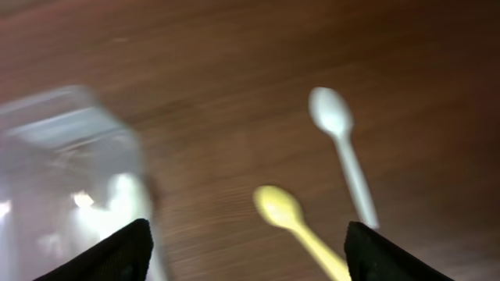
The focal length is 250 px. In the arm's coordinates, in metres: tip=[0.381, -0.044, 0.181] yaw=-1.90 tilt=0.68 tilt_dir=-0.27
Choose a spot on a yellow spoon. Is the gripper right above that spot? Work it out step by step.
Yellow spoon: at (278, 207)
Where the gripper would land: (255, 214)
Gap right in the image ≈ 0.025 m
Gap up in the image ≈ 0.008 m
Image right, in the arm's axes = (cos(yaw), sin(yaw)) = (cos(-1.90), sin(-1.90)) = (-0.323, -0.946)
Image up, in the arm's axes = (-sin(yaw), cos(yaw)) = (0.946, -0.323)
Move = gap right * image right + gap up * image up = 0.025 * (-0.323, -0.946) + 0.008 * (0.946, -0.323) = (-0.001, -0.026) m
New position = tip + move = (0.381, -0.044) + (-0.001, -0.026) = (0.380, -0.070) m
Distance to move = sqrt((-0.001)^2 + (-0.026)^2) = 0.026 m
Lined up (within 0.02 m)? 0.026 >= 0.02, so no
